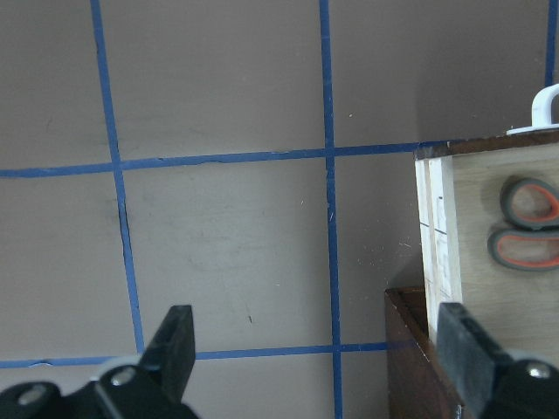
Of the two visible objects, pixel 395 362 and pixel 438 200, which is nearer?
pixel 438 200

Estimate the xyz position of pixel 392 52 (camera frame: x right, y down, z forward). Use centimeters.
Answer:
(11.3, -16.6, 43.5)

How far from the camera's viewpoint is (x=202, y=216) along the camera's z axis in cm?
46.7

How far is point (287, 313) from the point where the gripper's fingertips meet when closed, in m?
0.340

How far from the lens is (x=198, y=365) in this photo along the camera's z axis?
500mm

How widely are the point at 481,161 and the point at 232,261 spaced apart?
282mm

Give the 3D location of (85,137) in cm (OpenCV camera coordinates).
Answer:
(-22.3, -7.9, 45.2)

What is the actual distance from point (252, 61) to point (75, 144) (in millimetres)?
217

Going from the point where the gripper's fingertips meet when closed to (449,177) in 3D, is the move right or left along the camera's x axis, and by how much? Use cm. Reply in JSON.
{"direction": "right", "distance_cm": 10.5}

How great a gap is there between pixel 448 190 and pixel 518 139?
5.6 centimetres

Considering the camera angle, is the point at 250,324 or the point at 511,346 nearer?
the point at 511,346

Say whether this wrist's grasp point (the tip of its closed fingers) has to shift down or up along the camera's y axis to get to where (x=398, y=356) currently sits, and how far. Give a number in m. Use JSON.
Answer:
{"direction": "down", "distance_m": 0.118}

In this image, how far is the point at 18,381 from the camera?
50.6 cm

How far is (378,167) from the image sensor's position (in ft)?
1.496

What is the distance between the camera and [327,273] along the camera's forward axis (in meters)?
0.478

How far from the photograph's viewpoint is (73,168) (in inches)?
18.05

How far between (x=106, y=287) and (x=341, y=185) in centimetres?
30.0

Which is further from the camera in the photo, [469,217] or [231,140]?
[231,140]

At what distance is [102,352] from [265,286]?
218mm

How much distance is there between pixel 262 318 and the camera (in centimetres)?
48.9

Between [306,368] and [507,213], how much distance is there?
29.7cm

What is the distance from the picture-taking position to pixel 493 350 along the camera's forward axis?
0.108 m

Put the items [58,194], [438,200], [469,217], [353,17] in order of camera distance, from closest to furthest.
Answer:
[438,200] < [469,217] < [353,17] < [58,194]

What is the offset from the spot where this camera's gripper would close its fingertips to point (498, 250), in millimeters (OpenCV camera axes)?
(166, -4, 183)

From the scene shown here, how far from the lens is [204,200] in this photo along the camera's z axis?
464 millimetres

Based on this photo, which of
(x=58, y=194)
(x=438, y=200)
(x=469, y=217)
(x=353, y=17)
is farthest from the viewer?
(x=58, y=194)

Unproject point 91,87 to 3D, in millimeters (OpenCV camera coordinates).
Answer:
(-212, -132, 443)
